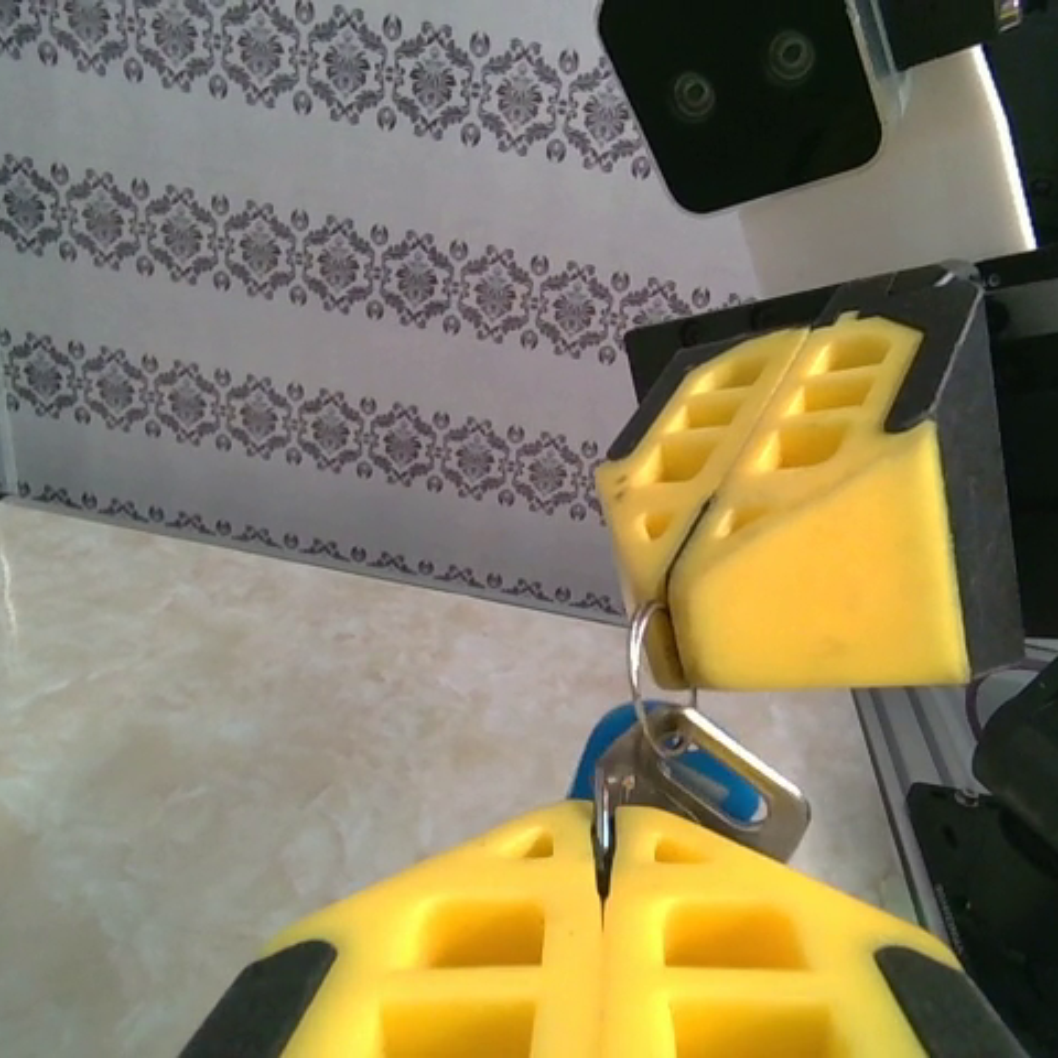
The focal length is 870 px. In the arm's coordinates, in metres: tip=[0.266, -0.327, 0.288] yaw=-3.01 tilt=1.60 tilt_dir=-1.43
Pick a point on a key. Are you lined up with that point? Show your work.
Key: pixel (702, 776)
Where the gripper would land if lowered vertically: below the picture
Offset right in the picture ≈ 0.012 m
Offset up in the picture ≈ 0.014 m
Picture right, in the arm's axes = (cos(yaw), sin(yaw)) = (cos(-3.01), sin(-3.01)) = (-0.991, -0.131)
Picture up, in the arm's axes = (-sin(yaw), cos(yaw)) = (0.131, -0.991)
Move = offset right · picture right + offset up · picture up = 0.012 · (-0.991, -0.131) + 0.014 · (0.131, -0.991) = (-0.010, -0.015) m
Goal = tip + move = (0.266, -0.327) + (-0.010, -0.015) = (0.256, -0.342) m
Distance to move = √((-0.010)² + (-0.015)²) = 0.018 m
Lined up (within 0.02 m)? 0.018 < 0.02, so yes
